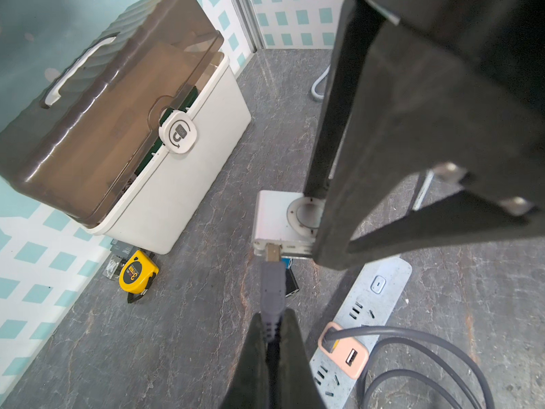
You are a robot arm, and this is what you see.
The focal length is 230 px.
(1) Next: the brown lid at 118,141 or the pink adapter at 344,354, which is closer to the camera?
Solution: The pink adapter
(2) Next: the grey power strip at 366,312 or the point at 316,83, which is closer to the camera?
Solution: The grey power strip at 366,312
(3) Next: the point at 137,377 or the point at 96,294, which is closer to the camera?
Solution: The point at 137,377
